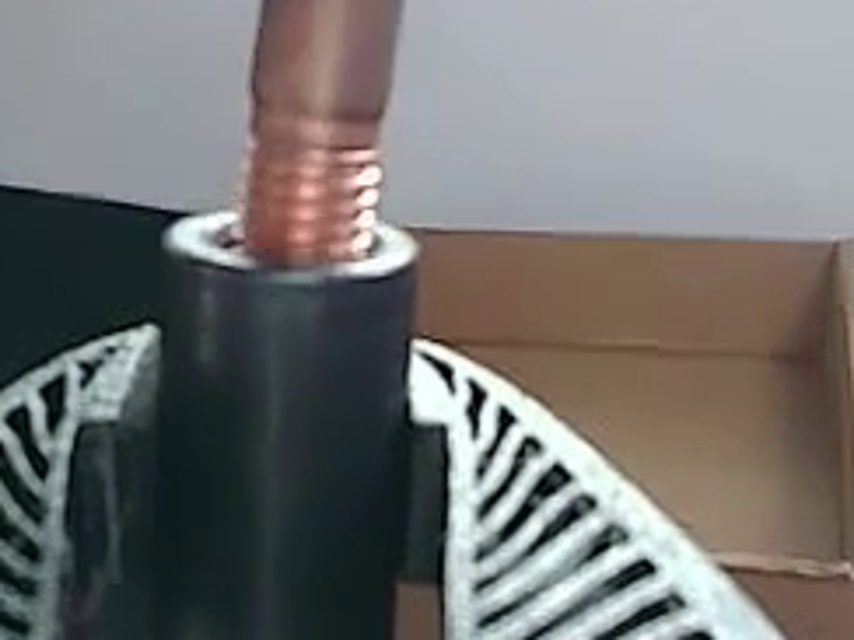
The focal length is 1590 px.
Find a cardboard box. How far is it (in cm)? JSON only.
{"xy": [705, 361], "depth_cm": 47.0}
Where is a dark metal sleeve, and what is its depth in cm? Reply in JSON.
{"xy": [285, 354], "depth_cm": 11.9}
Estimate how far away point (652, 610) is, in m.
0.099
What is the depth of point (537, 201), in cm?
54.6
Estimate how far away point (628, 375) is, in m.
0.467
